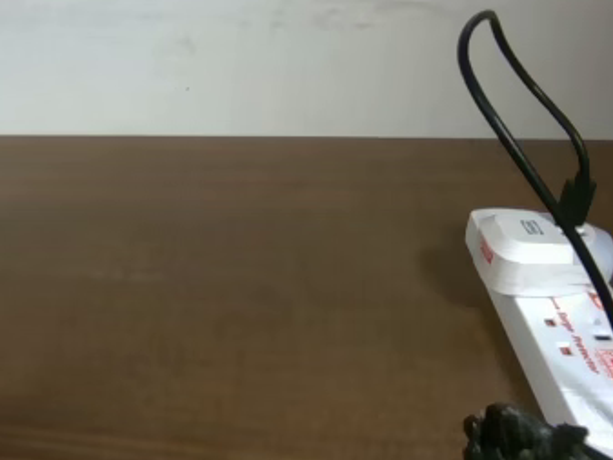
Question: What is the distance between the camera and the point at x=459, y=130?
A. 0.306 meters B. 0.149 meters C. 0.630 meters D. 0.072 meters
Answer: C

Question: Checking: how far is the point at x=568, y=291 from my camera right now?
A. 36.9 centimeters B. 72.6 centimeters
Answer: A

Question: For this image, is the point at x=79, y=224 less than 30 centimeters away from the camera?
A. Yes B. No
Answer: B

